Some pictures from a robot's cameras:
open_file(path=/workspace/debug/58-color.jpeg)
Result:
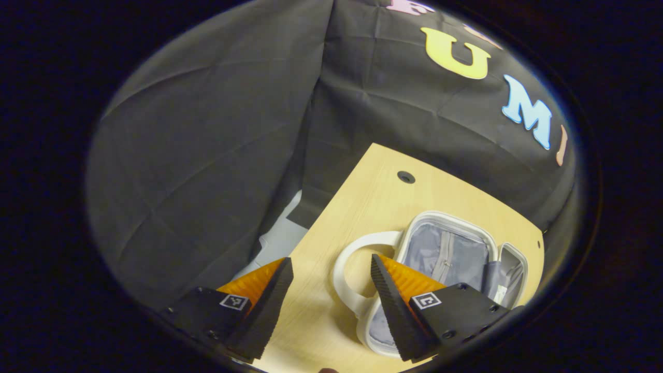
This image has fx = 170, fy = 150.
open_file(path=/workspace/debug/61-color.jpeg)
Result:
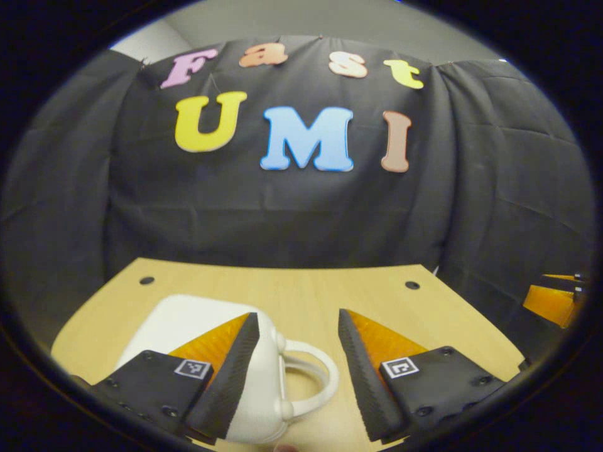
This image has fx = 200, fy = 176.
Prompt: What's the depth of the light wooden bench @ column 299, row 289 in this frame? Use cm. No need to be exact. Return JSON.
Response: {"value_cm": 59}

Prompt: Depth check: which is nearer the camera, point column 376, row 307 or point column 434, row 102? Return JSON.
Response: {"value": "point column 376, row 307"}

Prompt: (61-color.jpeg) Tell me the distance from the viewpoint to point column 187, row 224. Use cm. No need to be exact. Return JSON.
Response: {"value_cm": 87}

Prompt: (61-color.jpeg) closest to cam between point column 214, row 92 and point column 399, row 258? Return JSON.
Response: {"value": "point column 214, row 92"}

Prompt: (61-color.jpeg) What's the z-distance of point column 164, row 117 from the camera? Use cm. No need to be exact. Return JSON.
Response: {"value_cm": 71}

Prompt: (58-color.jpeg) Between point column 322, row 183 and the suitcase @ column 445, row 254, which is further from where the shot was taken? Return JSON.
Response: {"value": "point column 322, row 183"}

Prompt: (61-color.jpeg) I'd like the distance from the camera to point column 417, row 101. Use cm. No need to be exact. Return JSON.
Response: {"value_cm": 81}

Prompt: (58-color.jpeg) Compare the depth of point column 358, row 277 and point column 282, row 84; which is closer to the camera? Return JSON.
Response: {"value": "point column 358, row 277"}

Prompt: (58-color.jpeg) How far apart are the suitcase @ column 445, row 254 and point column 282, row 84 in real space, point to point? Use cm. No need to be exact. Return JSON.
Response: {"value_cm": 84}

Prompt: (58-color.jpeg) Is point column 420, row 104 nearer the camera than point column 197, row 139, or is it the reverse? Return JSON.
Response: {"value": "point column 197, row 139"}

